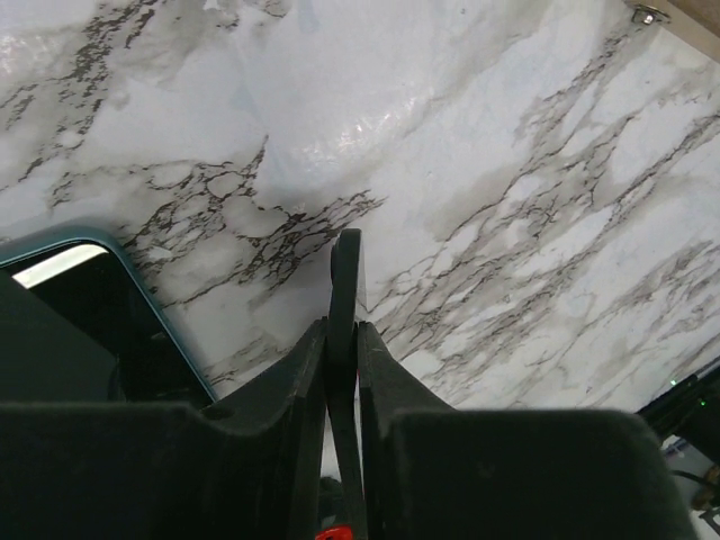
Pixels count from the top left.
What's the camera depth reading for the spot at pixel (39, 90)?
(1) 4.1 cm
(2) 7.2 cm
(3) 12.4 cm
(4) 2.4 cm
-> 3
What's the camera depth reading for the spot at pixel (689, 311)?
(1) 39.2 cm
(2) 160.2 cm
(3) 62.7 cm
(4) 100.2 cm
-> 1
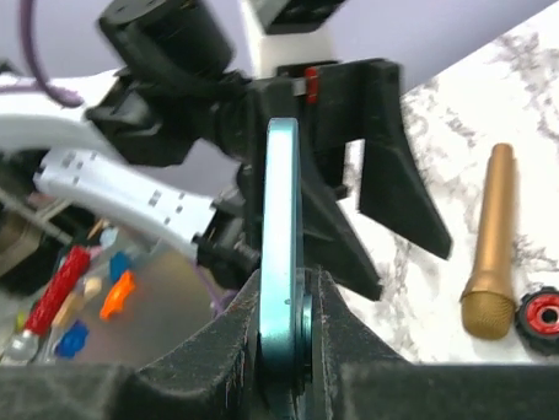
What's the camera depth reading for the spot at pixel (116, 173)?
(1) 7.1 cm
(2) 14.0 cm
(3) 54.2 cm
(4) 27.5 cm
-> 3
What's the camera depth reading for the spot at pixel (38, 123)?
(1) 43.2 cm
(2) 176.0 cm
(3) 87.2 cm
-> 1
